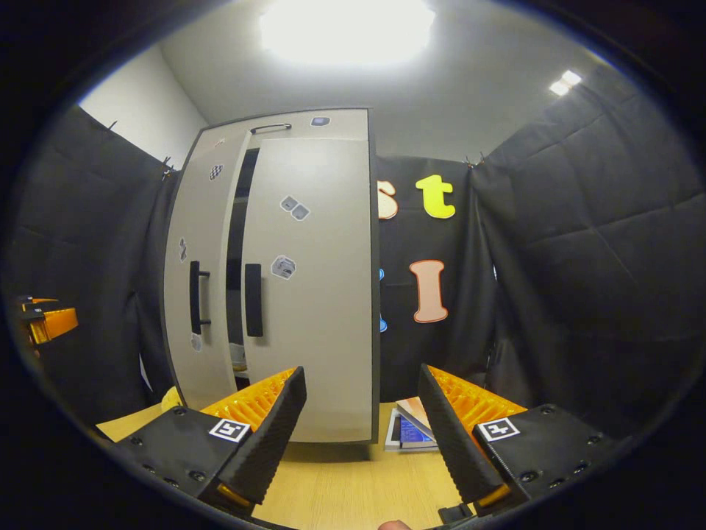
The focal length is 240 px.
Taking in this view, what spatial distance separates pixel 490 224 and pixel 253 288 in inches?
42.23

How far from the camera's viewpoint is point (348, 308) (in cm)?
42.9

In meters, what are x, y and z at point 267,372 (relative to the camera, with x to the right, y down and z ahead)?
(-0.164, 0.228, 0.378)

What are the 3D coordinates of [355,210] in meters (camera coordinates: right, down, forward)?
(0.005, -0.122, 0.455)

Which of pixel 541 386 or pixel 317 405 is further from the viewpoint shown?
pixel 541 386

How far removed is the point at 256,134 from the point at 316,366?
657 millimetres

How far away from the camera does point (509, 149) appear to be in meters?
0.774

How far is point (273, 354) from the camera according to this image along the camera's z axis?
1.276 feet

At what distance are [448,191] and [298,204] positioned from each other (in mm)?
954

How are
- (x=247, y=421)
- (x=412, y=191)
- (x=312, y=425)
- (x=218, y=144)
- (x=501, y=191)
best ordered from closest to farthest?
(x=247, y=421) → (x=312, y=425) → (x=218, y=144) → (x=501, y=191) → (x=412, y=191)

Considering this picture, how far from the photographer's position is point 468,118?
105.4 centimetres

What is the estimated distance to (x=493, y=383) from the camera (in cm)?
85.9

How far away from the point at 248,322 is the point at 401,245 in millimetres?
820

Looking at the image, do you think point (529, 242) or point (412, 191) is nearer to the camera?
point (529, 242)

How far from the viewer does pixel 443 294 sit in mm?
1019

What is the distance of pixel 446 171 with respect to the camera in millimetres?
1123

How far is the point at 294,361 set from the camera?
0.397 meters

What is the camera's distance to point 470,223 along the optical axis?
107.4cm

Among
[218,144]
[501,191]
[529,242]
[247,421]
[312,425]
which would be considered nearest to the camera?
[247,421]

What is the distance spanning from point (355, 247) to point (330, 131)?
36.2cm

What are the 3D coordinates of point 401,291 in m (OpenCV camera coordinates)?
(0.212, 0.130, 1.012)

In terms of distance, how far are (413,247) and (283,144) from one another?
2.533ft

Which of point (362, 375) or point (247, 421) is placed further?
point (362, 375)
